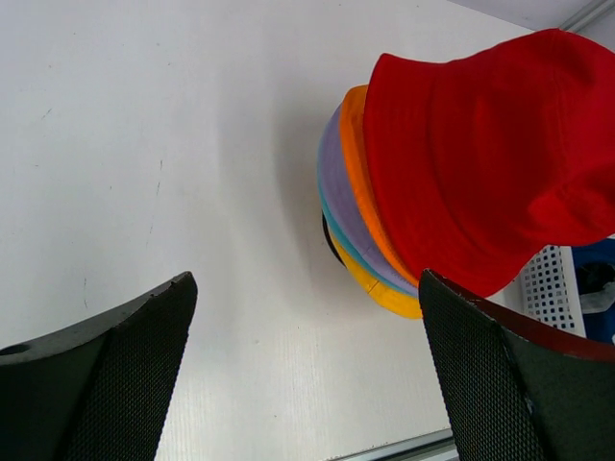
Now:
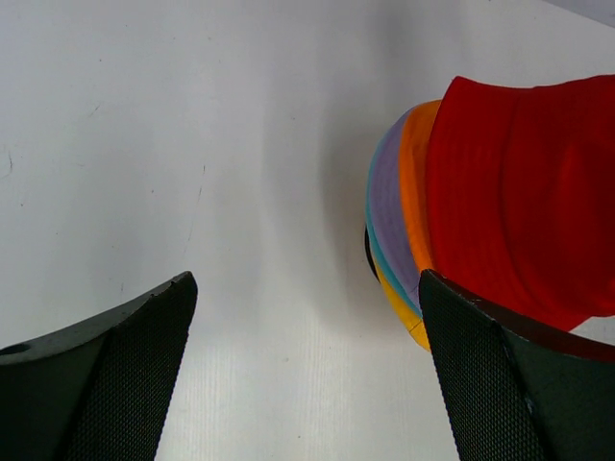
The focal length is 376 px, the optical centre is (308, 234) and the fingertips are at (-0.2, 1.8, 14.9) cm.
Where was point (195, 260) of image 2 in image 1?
[159, 251]
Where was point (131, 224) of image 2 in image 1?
[91, 220]
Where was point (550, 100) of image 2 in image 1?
[464, 72]
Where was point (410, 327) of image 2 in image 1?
[368, 289]
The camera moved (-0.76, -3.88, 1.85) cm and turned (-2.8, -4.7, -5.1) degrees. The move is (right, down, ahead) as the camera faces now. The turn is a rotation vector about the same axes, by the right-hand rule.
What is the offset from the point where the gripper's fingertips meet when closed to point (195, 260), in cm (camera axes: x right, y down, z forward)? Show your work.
Match in image 1: (159, 251)
Lens distortion: small
With the camera's turn undone = (159, 251) rotated by (2.8, 4.7, 5.1) degrees = (194, 221)
Disparity in y = 221 − 260 = -39 px
Pixels from centre = 221 − 234 = -13 px
Depth = (focal length × move down − pixels from centre × move ahead) ÷ disparity = (376 × (-3.88) − (-13) × 1.85) ÷ (-39) = (-1458.88 − (-24.05)) ÷ (-39) = -1434.83 ÷ (-39) = 36.8 cm
Right of the camera = (x − centre x) × depth ÷ focal length = (195 − 308) × 36.8 ÷ 376 = -11.1 cm
Down from the camera = (y − centre y) × depth ÷ focal length = (260 − 234) × 36.8 ÷ 376 = 2.5 cm
Offset = (right, down, depth) − fingertips = (-11.1, 2.5, 36.8) − (-0.2, 1.8, 14.9) = (-10.9, 0.7, 21.9) cm
Between the fingers? no
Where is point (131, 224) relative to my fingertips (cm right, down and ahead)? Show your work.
Match in image 1: (91, 220)
Lens distortion: small
With the camera's turn undone = (91, 220) rotated by (2.8, 4.7, 5.1) degrees = (132, 185)
Disparity in y = 185 − 224 = -39 px
Pixels from centre = 185 − 234 = -49 px
Depth = (focal length × move down − pixels from centre × move ahead) ÷ disparity = (376 × (-3.88) − (-49) × 1.85) ÷ (-39) = (-1458.88 − (-90.65)) ÷ (-39) = -1368.23 ÷ (-39) = 35.1 cm
Right of the camera = (x − centre x) × depth ÷ focal length = (131 − 308) × 35.1 ÷ 376 = -16.5 cm
Down from the camera = (y − centre y) × depth ÷ focal length = (224 − 234) × 35.1 ÷ 376 = -0.9 cm
Offset = (right, down, depth) − fingertips = (-16.5, -0.9, 35.1) − (-0.2, 1.8, 14.9) = (-16.3, -2.7, 20.2) cm
Between the fingers? no
